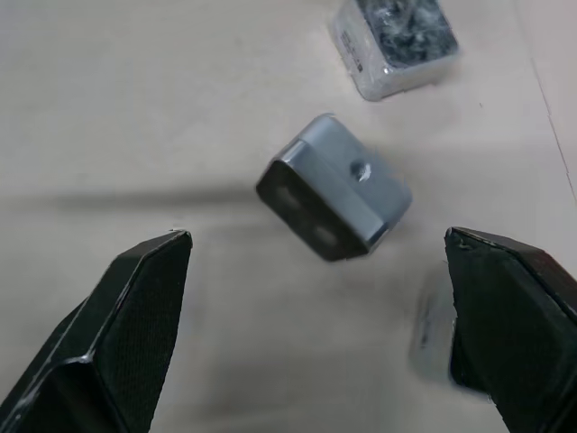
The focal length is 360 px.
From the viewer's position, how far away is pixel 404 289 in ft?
0.455

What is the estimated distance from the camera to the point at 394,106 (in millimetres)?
163

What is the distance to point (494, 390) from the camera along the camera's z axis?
0.074 m

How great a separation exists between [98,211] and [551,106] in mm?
226

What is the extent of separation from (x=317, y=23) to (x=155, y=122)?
89 mm

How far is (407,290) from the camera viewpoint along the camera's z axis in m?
0.139

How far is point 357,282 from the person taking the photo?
0.137m

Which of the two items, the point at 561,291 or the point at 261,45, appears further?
the point at 261,45

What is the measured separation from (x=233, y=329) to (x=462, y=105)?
0.149 metres

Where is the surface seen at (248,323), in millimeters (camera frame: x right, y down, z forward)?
(-12, 36, 119)

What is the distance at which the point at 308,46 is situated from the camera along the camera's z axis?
6.32 inches

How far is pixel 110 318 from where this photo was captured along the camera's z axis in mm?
60

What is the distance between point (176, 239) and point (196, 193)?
0.043 m

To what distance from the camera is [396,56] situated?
0.143 meters

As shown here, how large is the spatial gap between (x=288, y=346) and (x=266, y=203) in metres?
0.052

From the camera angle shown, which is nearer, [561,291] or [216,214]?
[561,291]

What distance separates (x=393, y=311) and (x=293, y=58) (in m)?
0.115

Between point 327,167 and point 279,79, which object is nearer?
point 327,167

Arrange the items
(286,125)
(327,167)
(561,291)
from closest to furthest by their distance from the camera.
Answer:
1. (561,291)
2. (327,167)
3. (286,125)

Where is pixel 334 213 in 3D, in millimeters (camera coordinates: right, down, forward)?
(16, -1, 113)

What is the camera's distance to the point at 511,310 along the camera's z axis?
0.229 ft

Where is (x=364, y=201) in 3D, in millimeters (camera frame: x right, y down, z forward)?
(25, -4, 112)

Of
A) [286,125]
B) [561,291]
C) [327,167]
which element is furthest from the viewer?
[286,125]
